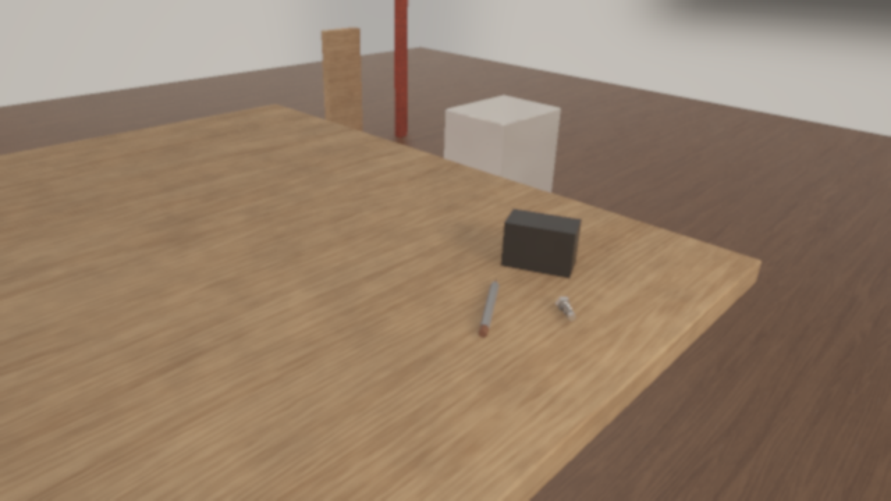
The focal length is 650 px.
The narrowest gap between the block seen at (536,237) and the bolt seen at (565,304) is 2 inches.
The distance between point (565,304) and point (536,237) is 3 inches.
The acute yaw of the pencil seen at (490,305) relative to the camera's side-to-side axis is 79 degrees.
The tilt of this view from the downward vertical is 64 degrees.
